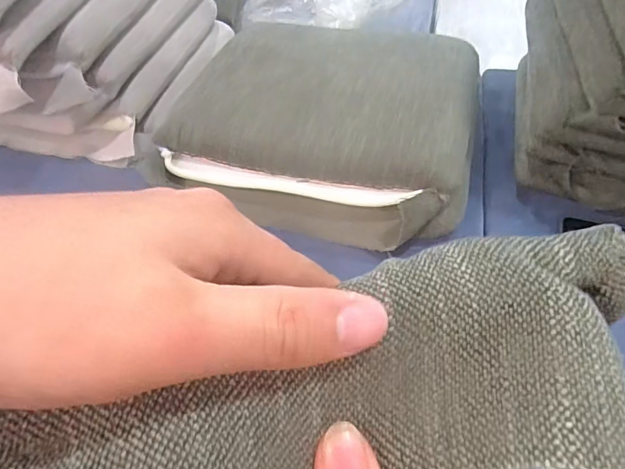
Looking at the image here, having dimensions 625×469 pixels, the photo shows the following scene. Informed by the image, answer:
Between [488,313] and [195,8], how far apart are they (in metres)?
0.97

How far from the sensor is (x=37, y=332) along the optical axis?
0.345ft

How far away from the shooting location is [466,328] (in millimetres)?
151

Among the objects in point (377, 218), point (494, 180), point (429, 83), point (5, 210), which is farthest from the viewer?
point (494, 180)

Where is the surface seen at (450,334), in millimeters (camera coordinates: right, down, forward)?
(45, 32, 151)

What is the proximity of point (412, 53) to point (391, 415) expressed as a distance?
29.05 inches

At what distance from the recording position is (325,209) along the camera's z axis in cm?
67.8

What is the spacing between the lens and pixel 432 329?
5.98 inches

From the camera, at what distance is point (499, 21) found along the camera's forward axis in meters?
1.37

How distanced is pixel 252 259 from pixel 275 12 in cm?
154.5

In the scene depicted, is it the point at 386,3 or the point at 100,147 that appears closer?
the point at 100,147

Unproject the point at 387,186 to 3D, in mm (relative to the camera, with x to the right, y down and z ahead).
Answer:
(102, -64, 635)

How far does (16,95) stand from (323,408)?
0.69 meters

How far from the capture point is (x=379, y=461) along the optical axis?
0.495ft

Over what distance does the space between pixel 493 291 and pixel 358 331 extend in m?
0.05

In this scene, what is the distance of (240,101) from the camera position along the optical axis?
70.5 cm

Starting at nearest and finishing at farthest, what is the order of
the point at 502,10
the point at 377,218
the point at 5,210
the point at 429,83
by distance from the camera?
the point at 5,210
the point at 377,218
the point at 429,83
the point at 502,10

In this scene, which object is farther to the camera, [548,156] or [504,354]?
[548,156]

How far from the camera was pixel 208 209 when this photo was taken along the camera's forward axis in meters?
0.15

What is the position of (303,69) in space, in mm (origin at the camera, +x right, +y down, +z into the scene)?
(-14, -269, 765)

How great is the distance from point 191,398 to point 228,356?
2.6 centimetres

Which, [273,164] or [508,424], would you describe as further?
[273,164]

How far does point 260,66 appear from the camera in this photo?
77.4cm
